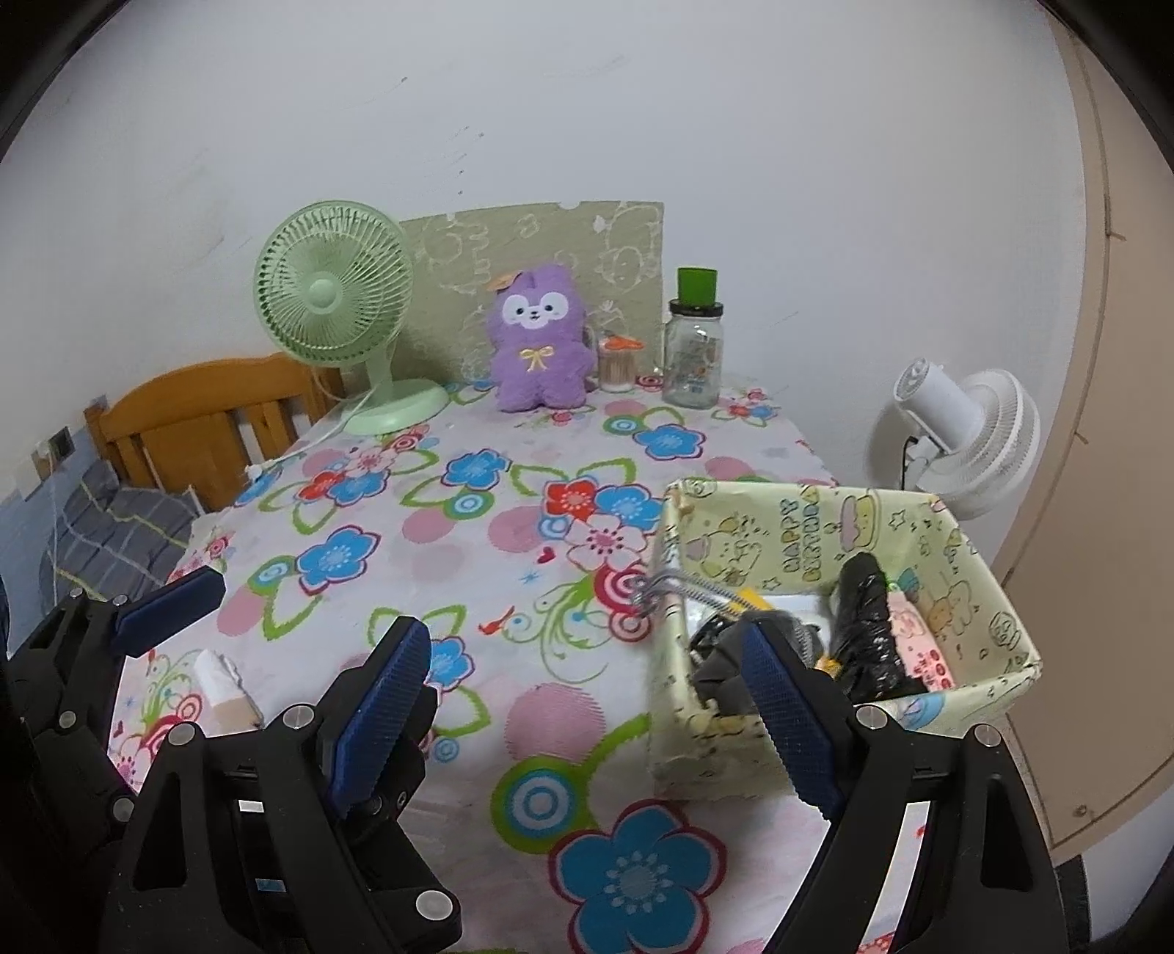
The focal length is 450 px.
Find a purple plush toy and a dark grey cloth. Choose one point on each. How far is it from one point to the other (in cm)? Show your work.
Purple plush toy: at (543, 341), depth ≈ 57.0 cm
Dark grey cloth: at (717, 664), depth ≈ 17.8 cm
Offset in the image plane ≈ 30.2 cm
Depth offset = 57.0 − 17.8 = 39.2 cm
Total distance = √(offset in the image plane² + depth offset²) = √(30.2² + 39.2²) = 49.5 cm
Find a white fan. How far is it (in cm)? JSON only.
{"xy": [961, 434], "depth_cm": 53.9}
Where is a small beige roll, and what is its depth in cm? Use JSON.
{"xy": [219, 682], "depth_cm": 23.1}
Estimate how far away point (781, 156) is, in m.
0.49
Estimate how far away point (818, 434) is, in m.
0.77
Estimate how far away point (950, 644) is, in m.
0.20
